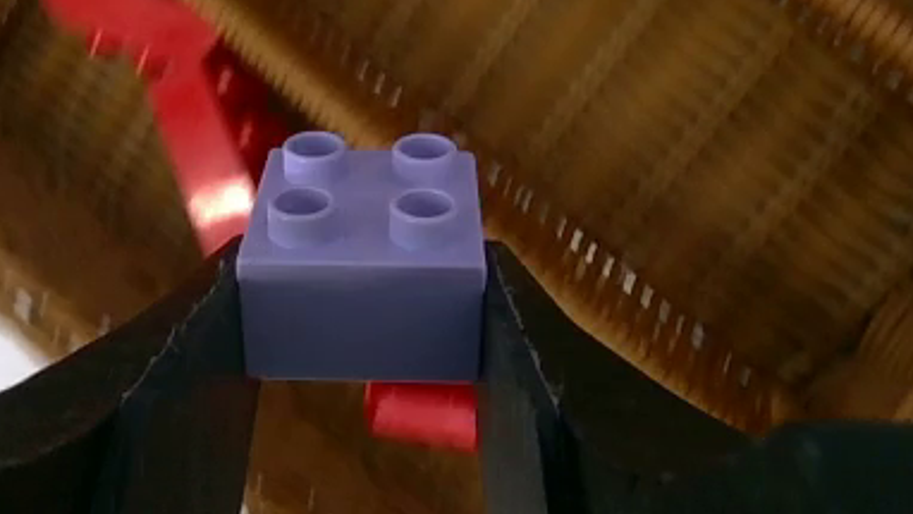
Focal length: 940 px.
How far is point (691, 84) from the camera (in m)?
0.249
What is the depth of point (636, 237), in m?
0.255
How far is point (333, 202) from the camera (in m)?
0.133
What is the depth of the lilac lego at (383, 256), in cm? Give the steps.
True size ≈ 3.3 cm
Opposite edges: (240, 254), (484, 259)
Size in pixels = √((484 - 240)² + (259 - 254)²) = 244 px
Depth = focal length × true size / size in pixels = 940 × 3.3 / 244 = 12.7 cm
